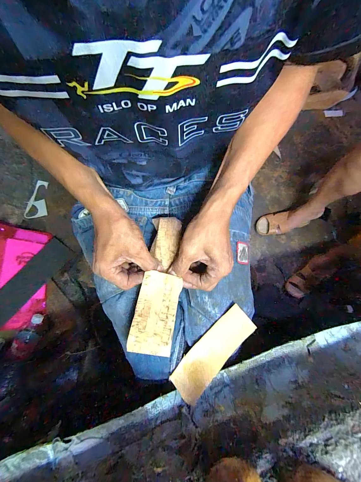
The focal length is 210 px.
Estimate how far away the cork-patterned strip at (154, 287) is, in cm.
32.8
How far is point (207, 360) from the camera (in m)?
0.331
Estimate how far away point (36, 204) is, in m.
0.989
